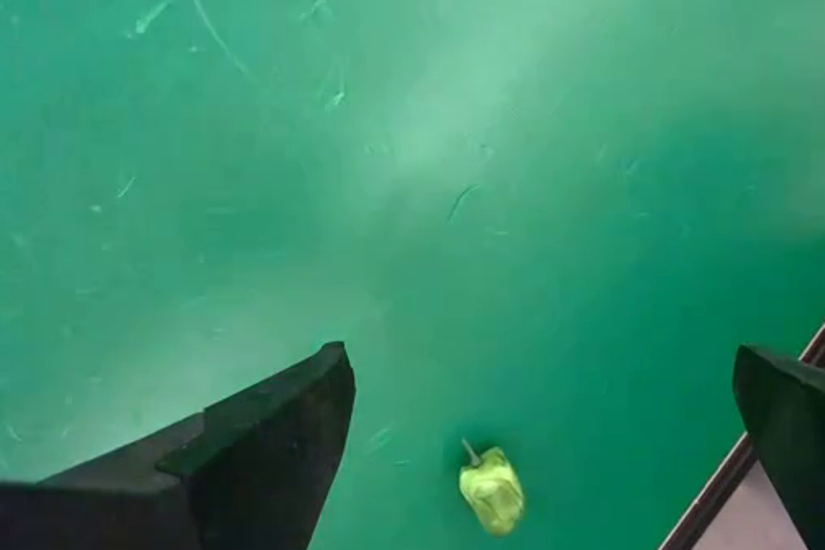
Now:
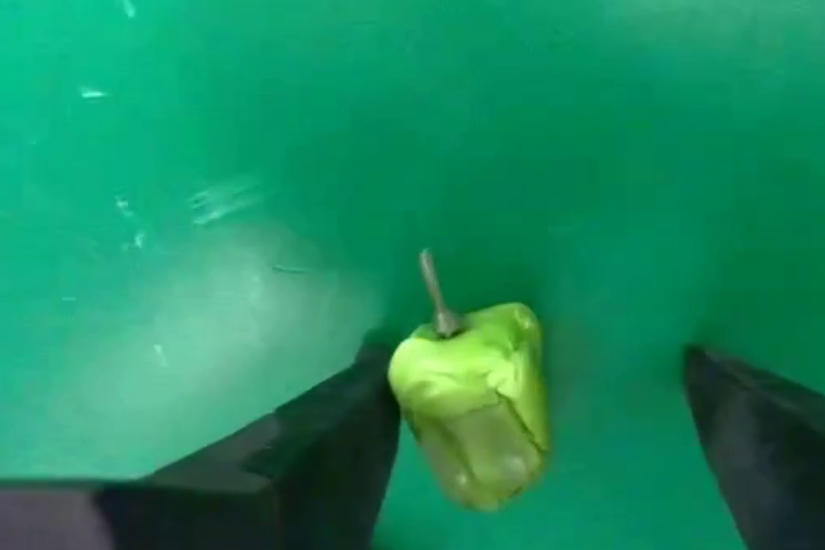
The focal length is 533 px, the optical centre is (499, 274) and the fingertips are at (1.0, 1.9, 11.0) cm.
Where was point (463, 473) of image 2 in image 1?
[495, 519]
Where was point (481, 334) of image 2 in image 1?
[490, 461]
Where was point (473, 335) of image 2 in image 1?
[487, 463]
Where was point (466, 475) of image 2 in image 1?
[497, 519]
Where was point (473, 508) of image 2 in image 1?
[497, 534]
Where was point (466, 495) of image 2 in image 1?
[496, 529]
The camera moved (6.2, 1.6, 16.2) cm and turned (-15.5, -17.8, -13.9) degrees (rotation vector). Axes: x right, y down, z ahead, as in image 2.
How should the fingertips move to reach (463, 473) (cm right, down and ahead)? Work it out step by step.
In image 1: (495, 519)
Lens distortion: small
Without the rotation = (495, 519) rotated by (15.5, 17.8, 13.9) degrees = (618, 377)
Parallax in x = 618 - 463 = 155 px
Pixels from centre = 618 - 499 = 119 px
Depth = (focal length * move right - pixels from centre * move ahead) / parallax = (533 * 6.2 - 119 * 16.2) / 155 = (3304.6 - 1927.8) / 155 = 1376.8 / 155 = 8.9 cm
Right of the camera = (x - centre x) * depth / focal length = (463 - 499) * 8.9 / 533 = -0.6 cm
Down from the camera = (y - centre y) * depth / focal length = (473 - 274) * 8.9 / 533 = 3.3 cm
Offset = (right, down, depth) - fingertips = (-0.6, 3.3, 8.9) - (1.0, 1.9, 11.0) = (-1.6, 1.4, -2.1) cm
Between the fingers? yes
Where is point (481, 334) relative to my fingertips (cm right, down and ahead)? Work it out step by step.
In image 1: (490, 461)
Lens distortion: small
Without the rotation = (490, 461) rotated by (15.5, 17.8, 13.9) degrees = (628, 326)
Parallax in x = 628 - 481 = 147 px
Pixels from centre = 628 - 499 = 129 px
Depth = (focal length * move right - pixels from centre * move ahead) / parallax = (533 * 6.2 - 129 * 16.2) / 147 = (3304.6 - 2089.8) / 147 = 1214.8 / 147 = 8.3 cm
Right of the camera = (x - centre x) * depth / focal length = (481 - 499) * 8.3 / 533 = -0.3 cm
Down from the camera = (y - centre y) * depth / focal length = (334 - 274) * 8.3 / 533 = 0.9 cm
Offset = (right, down, depth) - fingertips = (-0.3, 0.9, 8.3) - (1.0, 1.9, 11.0) = (-1.3, -1.0, -2.7) cm
Between the fingers? no
